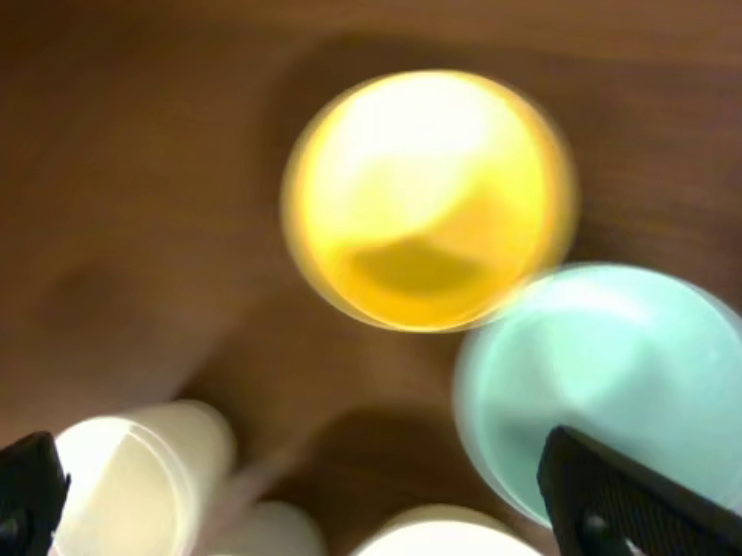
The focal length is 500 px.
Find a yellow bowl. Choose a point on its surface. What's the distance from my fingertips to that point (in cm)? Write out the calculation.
Where the fingertips would meet: pixel (303, 456), depth ≈ 9.5 cm
Yellow bowl: pixel (427, 187), depth ≈ 27.7 cm
Forward = object depth - fingertip depth = 27.7 - 9.5 = 18.2 cm
Right of the fingertips ≈ 6.7 cm
Down from the fingertips ≈ -8.4 cm
Total distance = √(forward² + right² + down²) = √(18.2² + 6.7² + (-8.4)²) = 21.1 cm
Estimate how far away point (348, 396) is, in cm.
28.7
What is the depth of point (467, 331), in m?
0.275
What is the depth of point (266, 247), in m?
0.301
